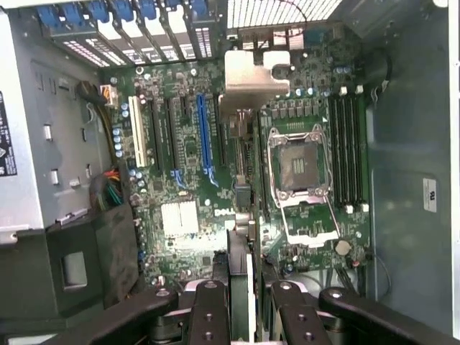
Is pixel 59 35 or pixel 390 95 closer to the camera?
pixel 59 35

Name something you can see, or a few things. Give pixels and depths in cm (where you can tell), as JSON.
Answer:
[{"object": "green motherboard", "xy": [179, 145], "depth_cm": 35.9}, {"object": "gpu", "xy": [241, 164]}, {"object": "open CPU socket", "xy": [302, 164], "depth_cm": 36.3}]

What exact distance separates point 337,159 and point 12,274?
35.5 centimetres

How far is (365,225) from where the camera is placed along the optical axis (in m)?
0.374

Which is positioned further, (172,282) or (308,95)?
(172,282)

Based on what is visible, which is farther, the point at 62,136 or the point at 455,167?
the point at 62,136

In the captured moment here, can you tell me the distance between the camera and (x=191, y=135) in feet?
1.177

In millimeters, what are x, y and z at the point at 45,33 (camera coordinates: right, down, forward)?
(-158, -123, 241)

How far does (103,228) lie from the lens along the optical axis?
268mm

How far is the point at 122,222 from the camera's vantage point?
0.316 metres

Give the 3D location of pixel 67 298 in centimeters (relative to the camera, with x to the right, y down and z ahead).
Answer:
(-13.5, 10.2, 23.3)

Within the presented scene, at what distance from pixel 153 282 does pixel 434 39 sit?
0.402 meters

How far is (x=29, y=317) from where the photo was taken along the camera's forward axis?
0.748ft

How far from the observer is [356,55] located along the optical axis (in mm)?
353

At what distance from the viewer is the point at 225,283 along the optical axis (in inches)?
4.49

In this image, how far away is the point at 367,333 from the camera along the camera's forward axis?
8.7cm

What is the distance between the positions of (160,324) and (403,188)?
294 mm

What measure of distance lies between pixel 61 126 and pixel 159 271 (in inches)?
8.60
